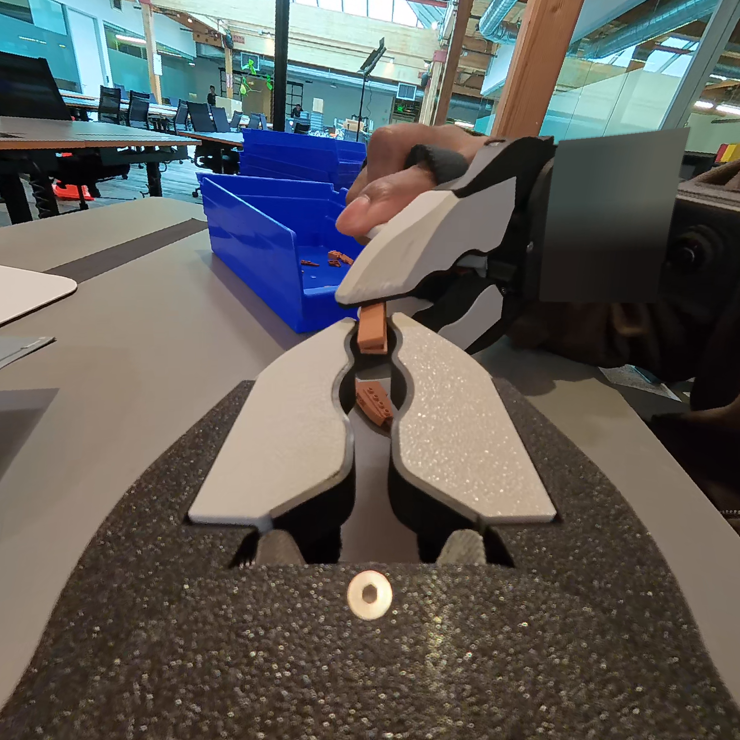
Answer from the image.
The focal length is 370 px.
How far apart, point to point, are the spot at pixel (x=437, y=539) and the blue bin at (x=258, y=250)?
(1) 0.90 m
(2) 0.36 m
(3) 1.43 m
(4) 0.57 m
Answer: 2
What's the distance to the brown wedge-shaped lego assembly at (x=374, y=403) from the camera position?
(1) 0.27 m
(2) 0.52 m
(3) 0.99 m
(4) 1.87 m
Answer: 1
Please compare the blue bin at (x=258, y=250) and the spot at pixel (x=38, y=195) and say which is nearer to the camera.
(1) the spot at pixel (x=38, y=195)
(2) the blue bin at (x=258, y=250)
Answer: 2
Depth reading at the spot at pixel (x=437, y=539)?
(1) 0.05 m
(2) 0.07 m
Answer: 2
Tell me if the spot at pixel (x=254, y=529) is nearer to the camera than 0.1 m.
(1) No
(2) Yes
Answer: 2
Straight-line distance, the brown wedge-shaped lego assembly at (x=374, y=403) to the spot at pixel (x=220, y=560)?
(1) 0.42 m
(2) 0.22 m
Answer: 2
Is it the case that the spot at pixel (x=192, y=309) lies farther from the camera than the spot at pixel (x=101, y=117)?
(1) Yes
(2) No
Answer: 2
